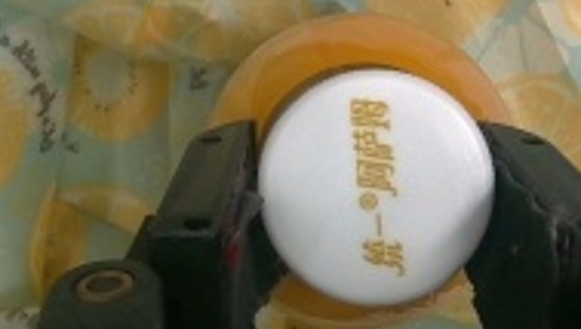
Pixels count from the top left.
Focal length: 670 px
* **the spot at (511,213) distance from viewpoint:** 0.087 m
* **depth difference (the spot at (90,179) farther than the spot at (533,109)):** 0.052 m
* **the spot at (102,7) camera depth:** 0.175 m
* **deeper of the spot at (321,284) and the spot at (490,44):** the spot at (490,44)
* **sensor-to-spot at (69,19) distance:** 0.176 m
